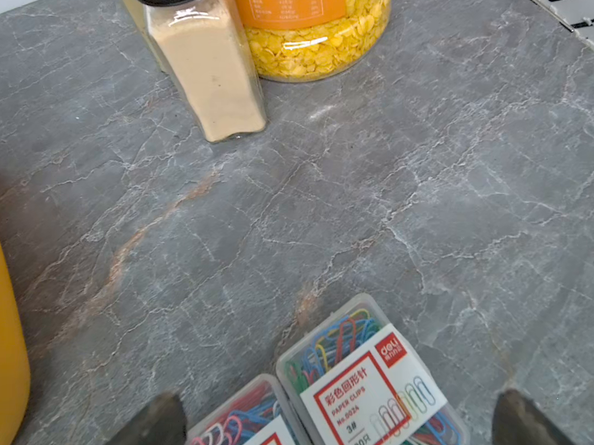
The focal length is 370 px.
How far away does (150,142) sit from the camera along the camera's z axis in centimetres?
26.5

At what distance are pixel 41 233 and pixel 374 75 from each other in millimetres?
236

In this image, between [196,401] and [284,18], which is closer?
[196,401]

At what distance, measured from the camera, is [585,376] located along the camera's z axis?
159 millimetres

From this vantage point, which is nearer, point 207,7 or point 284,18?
point 207,7

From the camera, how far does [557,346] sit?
16.6 cm

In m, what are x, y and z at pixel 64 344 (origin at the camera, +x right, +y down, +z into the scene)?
(-0.120, 0.059, 0.213)

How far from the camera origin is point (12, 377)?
18.0cm

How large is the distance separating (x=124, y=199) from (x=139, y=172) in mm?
19

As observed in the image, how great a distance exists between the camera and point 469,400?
165 millimetres

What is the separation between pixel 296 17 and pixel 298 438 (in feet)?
0.67

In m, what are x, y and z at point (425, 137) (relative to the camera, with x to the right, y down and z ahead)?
(0.084, -0.051, 0.227)

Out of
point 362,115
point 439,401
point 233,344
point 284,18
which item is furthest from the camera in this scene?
point 362,115

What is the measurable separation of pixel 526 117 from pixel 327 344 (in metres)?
0.18

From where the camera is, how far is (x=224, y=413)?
162 mm

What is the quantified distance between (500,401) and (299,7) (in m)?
0.20

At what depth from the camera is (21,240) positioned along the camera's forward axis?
247mm

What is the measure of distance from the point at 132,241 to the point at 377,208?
146mm

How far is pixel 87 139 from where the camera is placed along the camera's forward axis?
276 mm

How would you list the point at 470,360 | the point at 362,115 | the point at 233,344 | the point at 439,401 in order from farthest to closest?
the point at 362,115
the point at 233,344
the point at 470,360
the point at 439,401

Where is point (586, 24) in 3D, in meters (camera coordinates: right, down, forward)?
(0.256, -0.163, 0.289)

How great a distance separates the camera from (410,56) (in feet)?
0.85

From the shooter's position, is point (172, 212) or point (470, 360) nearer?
point (470, 360)
